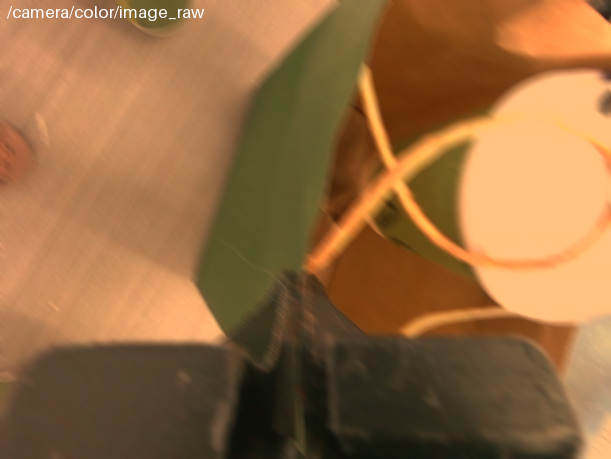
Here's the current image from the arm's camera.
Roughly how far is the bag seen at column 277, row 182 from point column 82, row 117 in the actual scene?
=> 24.5 cm.
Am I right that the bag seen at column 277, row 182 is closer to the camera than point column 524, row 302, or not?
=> Nope.
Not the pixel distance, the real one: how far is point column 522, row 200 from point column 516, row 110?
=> 2.9 cm.
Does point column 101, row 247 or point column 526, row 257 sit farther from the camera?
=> Point column 101, row 247.
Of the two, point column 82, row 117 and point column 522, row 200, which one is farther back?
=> Point column 82, row 117.
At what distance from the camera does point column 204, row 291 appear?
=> 31.3 cm.
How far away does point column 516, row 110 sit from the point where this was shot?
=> 12.1 cm.
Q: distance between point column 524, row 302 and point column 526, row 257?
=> 1.8 cm.
